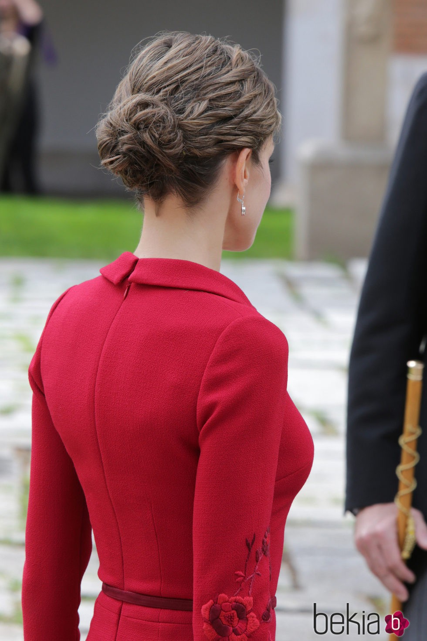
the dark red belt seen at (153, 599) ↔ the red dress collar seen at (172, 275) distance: 0.4 meters
